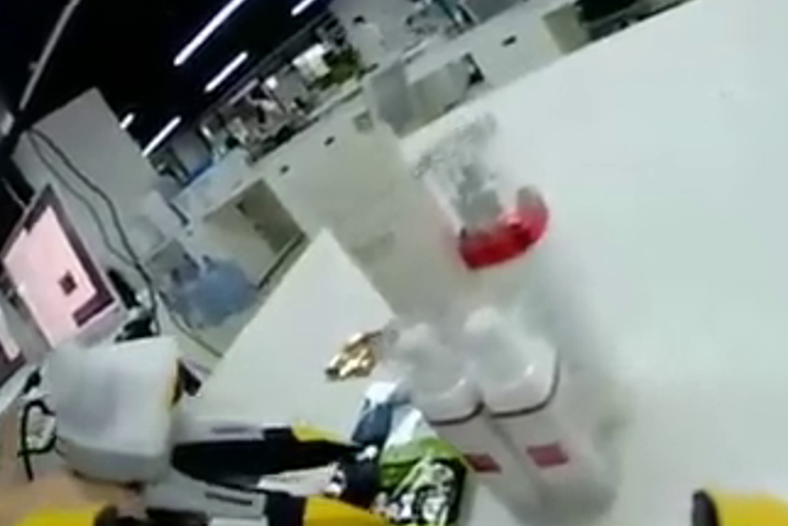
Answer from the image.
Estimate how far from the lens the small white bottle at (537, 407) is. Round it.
Estimated at 0.18m.
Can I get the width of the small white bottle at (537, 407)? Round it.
Just about 0.03m.
